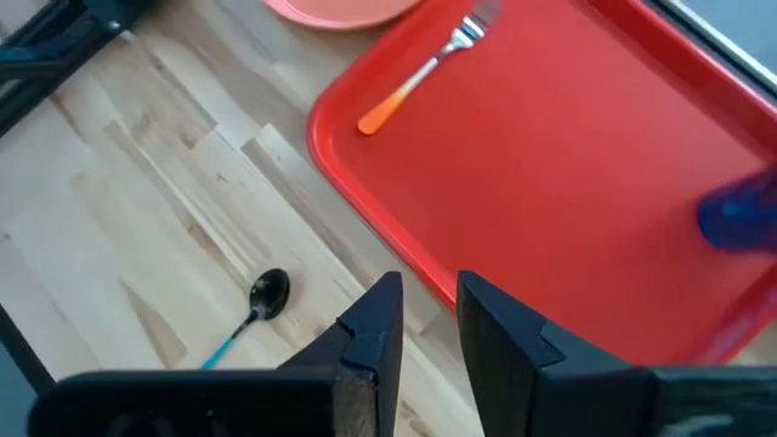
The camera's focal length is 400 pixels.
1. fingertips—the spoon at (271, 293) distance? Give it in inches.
12.5
